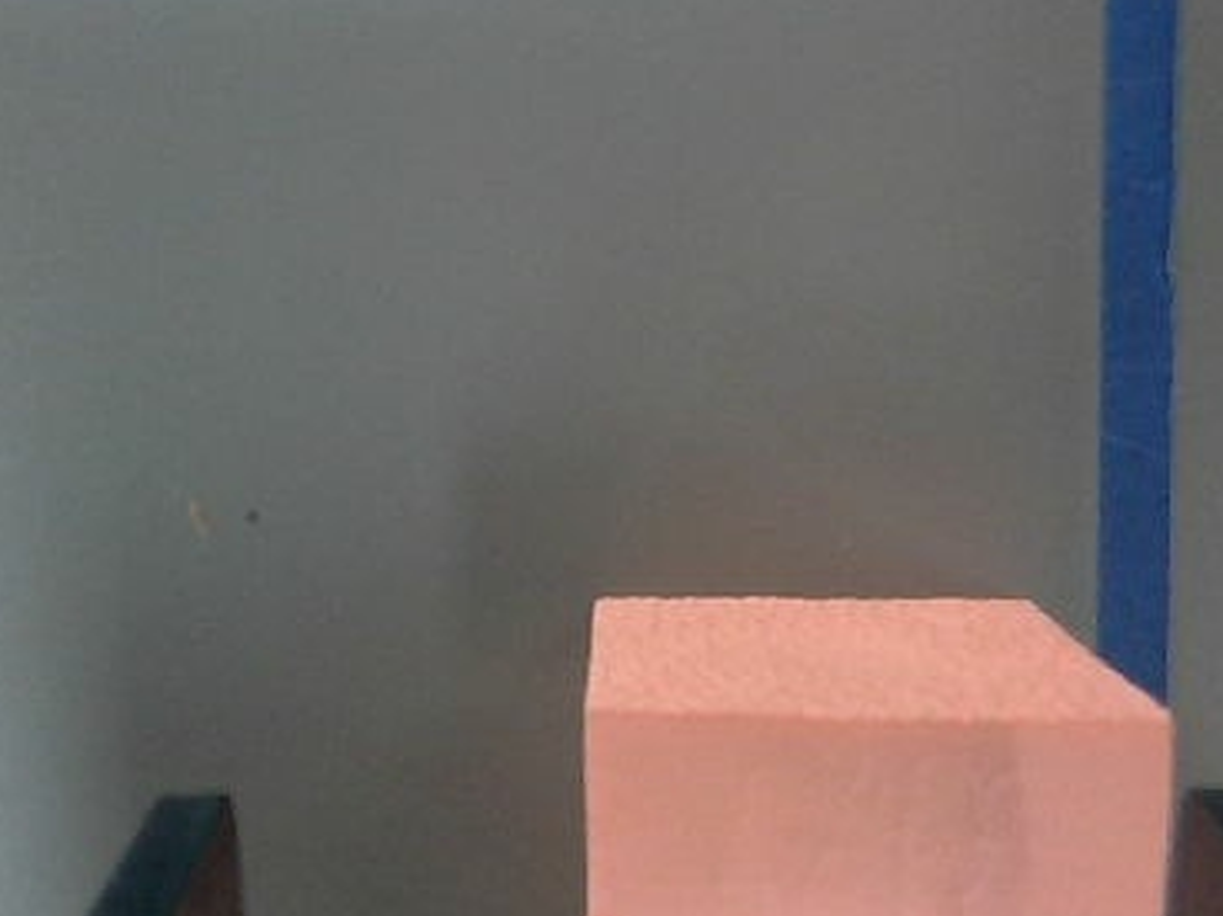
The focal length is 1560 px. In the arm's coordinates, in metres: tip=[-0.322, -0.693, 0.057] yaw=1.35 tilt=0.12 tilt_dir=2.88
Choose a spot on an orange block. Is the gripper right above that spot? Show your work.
Orange block: at (878, 821)
Where the gripper would land: (702, 835)
Error right in the image: about 0.018 m
Error up in the image: about 0.002 m
Image right, in the arm's axes = (cos(yaw), sin(yaw)) = (cos(1.35), sin(1.35)) = (0.219, 0.976)
Image up, in the arm's axes = (-sin(yaw), cos(yaw)) = (-0.976, 0.219)
Move = error right * image right + error up * image up = 0.018 * (0.219, 0.976) + 0.002 * (-0.976, 0.219) = (0.002, 0.018) m
Goal = tip + move = (-0.322, -0.693) + (0.002, 0.018) = (-0.320, -0.675) m
Distance to move = sqrt(0.002^2 + 0.018^2) = 0.018 m
Lined up (within 0.02 m)? 0.018 < 0.02, so yes
